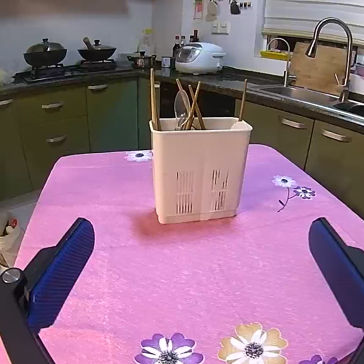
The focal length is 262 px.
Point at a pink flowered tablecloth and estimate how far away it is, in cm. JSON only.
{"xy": [186, 278], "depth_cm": 30.6}
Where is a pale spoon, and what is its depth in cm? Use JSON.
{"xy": [182, 108], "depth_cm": 38.2}
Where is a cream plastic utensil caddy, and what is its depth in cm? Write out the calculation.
Pixel: (201, 170)
Endpoints: (152, 172), (244, 166)
Apparent size = √((244 − 152)² + (172 − 166)²) = 92 px
True size ≈ 13.7 cm
Depth = focal length × true size ÷ apparent size = 262 × 13.7 ÷ 92 = 39.0 cm
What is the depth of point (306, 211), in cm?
45.2
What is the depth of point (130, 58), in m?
1.97
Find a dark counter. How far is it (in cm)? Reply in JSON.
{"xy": [303, 109], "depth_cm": 97.3}
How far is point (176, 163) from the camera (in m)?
0.36
